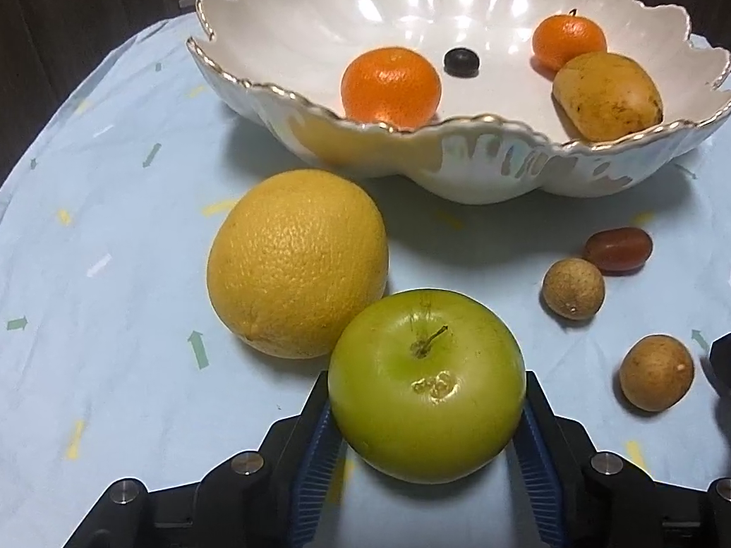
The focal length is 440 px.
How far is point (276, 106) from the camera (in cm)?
11.6
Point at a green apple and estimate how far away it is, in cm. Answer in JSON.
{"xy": [425, 369], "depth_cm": 8.9}
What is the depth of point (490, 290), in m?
0.158
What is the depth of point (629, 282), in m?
0.164
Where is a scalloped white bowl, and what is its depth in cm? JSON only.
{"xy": [280, 44], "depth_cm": 21.8}
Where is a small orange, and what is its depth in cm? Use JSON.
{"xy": [394, 86], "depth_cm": 17.3}
